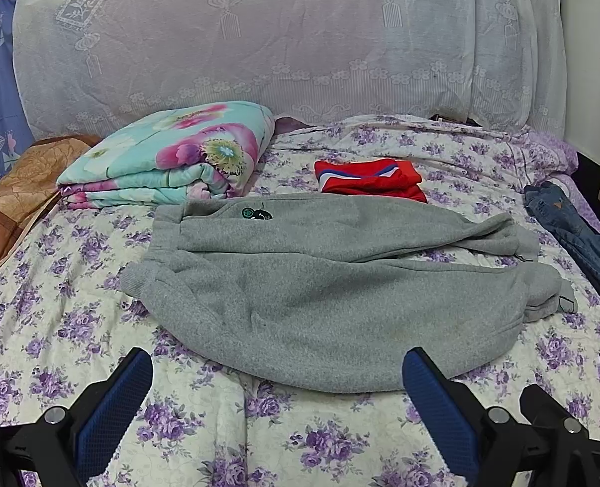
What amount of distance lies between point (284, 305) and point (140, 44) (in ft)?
2.828

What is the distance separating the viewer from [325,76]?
0.777 meters

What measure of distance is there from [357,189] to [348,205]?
0.273ft

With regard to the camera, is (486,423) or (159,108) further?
(159,108)

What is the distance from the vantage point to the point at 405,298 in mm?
365

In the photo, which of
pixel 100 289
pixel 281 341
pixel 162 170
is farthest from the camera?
pixel 162 170

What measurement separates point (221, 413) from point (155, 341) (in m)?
0.116

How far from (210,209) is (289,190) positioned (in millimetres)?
200

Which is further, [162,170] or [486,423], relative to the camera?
[162,170]

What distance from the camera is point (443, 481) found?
0.177 meters

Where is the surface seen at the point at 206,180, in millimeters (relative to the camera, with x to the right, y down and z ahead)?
(-166, -116, 524)

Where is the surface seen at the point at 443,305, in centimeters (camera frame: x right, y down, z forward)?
(18.1, 7.5, 35.0)

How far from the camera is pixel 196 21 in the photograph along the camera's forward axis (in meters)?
0.658

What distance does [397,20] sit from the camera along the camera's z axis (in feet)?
2.121

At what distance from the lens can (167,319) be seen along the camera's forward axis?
10.23 inches

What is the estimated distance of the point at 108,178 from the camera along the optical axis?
53.1 cm

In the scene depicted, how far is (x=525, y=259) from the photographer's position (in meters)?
0.445

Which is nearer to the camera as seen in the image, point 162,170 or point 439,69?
point 162,170

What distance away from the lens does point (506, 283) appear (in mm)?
390

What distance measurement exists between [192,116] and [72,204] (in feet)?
1.194

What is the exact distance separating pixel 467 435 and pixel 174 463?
8.87 inches

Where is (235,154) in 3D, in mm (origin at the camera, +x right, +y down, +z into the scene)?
(-118, -167, 543)

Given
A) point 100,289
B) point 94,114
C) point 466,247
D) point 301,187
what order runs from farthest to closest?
1. point 94,114
2. point 301,187
3. point 466,247
4. point 100,289
